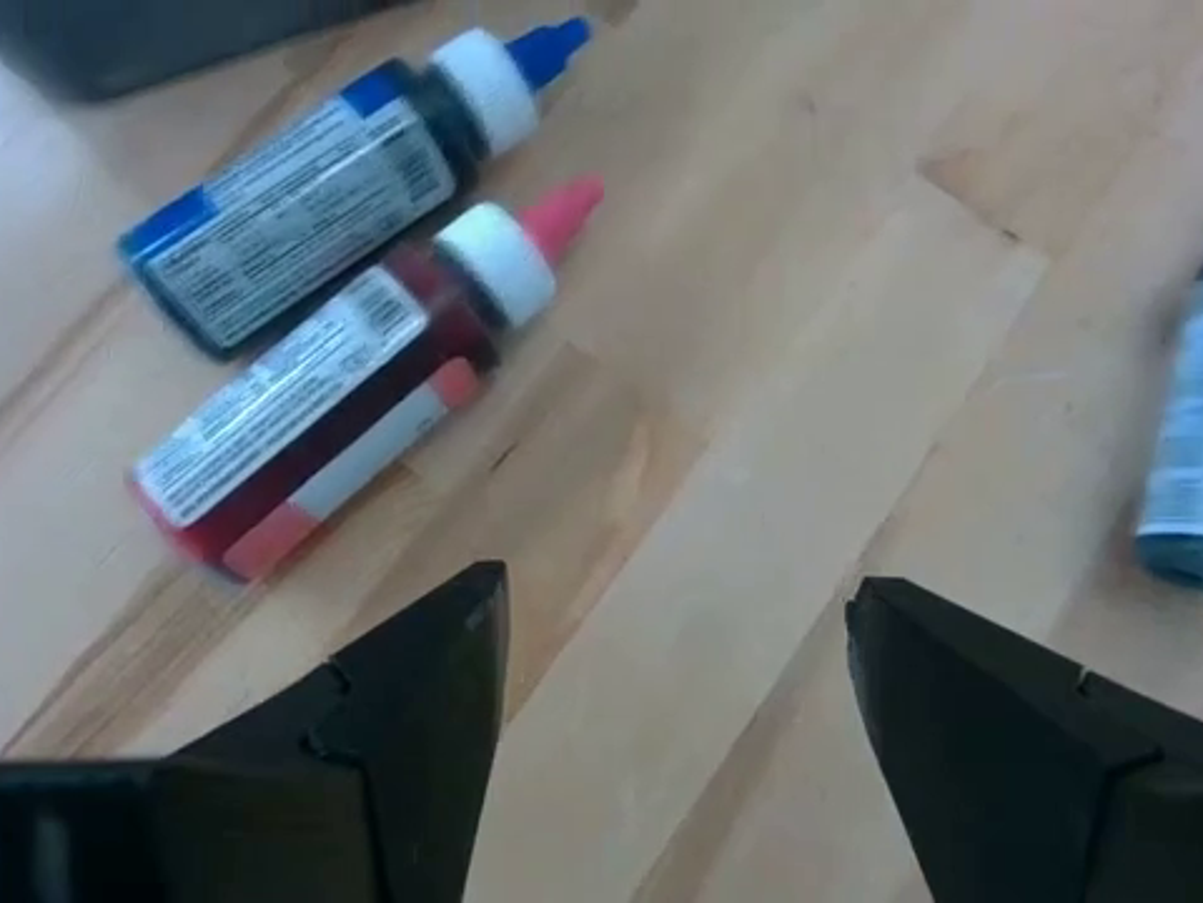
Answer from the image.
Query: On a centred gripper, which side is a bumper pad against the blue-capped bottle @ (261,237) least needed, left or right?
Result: right
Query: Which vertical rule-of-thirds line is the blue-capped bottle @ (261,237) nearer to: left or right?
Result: left
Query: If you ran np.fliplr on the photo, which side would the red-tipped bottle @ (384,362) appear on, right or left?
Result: right
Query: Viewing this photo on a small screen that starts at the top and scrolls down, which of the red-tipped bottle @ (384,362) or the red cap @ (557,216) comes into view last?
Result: the red-tipped bottle
